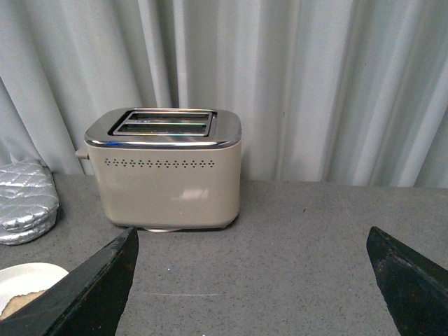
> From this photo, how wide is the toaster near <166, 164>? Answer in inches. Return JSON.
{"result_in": 9.3}
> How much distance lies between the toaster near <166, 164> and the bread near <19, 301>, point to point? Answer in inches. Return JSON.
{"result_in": 10.0}
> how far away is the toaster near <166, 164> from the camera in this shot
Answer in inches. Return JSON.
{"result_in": 16.8}
